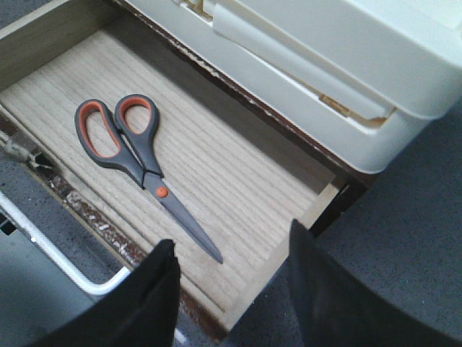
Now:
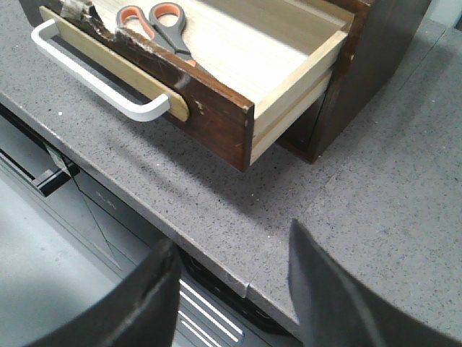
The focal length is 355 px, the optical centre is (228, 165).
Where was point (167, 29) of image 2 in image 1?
[136, 137]
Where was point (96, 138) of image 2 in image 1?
[56, 224]
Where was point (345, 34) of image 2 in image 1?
[336, 190]
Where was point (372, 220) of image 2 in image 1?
hidden
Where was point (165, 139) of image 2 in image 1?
hidden
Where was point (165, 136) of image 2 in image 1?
hidden
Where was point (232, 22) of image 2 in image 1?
[211, 120]
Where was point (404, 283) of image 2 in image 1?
out of view
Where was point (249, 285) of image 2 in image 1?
out of view
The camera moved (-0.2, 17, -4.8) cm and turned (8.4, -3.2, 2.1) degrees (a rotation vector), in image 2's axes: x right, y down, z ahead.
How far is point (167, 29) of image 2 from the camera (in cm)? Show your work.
In image 1: (136, 137)
Lens distortion: small
Without the rotation = (136, 137) rotated by (-8.4, 3.2, -2.1) degrees = (157, 192)
Parallax in y = 192 − 29 = 163 px
Pixels from centre = 192 − 165 = 27 px
Depth = (focal length × move down − pixels from centre × move ahead) ÷ parallax = (355 × 17 − 27 × (-4.8)) ÷ 163 = (6035 − (-129.6)) ÷ 163 = 6164.6 ÷ 163 = 37.8 cm
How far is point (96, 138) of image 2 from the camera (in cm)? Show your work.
In image 1: (56, 224)
Lens distortion: small
Without the rotation = (56, 224) rotated by (-8.4, 3.2, -2.1) degrees = (77, 283)
Parallax in y = 283 − 138 = 145 px
Pixels from centre = 283 − 165 = 118 px
Depth = (focal length × move down − pixels from centre × move ahead) ÷ parallax = (355 × 17 − 118 × (-4.8)) ÷ 145 = (6035 − (-566.4)) ÷ 145 = 6601.4 ÷ 145 = 45.5 cm
